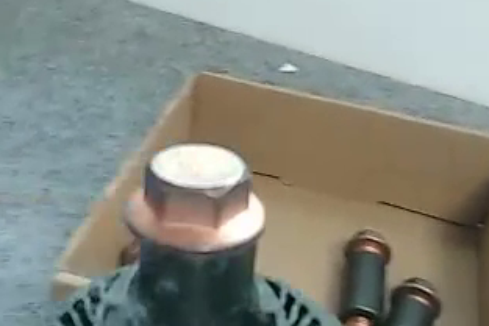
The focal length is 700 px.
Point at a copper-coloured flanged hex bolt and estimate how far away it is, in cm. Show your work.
Pixel: (366, 251)
Edges: (343, 285), (384, 289)
Apparent size = √((384 - 343)² + (289 - 285)²) = 41 px
Real size ≈ 1.6 cm
Distance = focal length · real size / apparent size = 700 · 1.6 / 41 = 27.3 cm
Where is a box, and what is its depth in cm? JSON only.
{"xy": [342, 167], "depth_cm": 34.6}
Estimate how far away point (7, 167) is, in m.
0.351
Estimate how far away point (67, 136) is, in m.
0.380
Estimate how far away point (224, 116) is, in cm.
34.6
